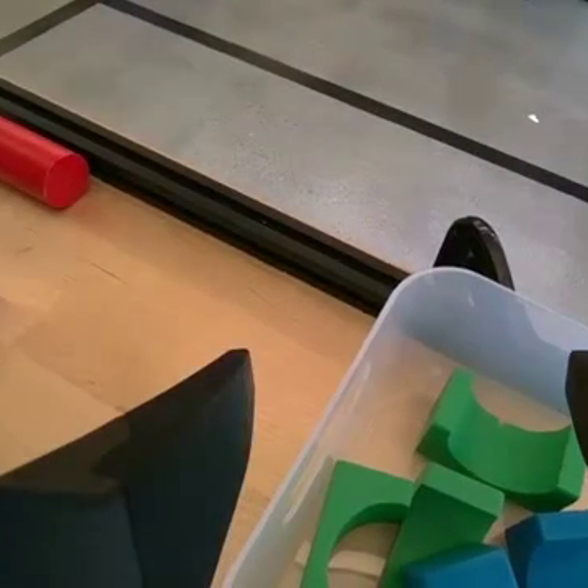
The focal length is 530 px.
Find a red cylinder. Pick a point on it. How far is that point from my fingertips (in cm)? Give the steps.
Where the fingertips would meet: at (411, 382), depth ≈ 10.9 cm
Red cylinder: at (20, 159), depth ≈ 26.8 cm
Ahead = object depth − fingertip depth = 26.8 − 10.9 = 15.9 cm
Right of the fingertips ≈ -18.3 cm
Down from the fingertips ≈ -8.6 cm
Total distance = √(ahead² + right² + down²) = √(15.9² + (-18.3)² + (-8.6)²) = 25.7 cm
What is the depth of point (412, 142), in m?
1.697
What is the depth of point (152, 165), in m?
0.287
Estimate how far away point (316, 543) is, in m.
0.186
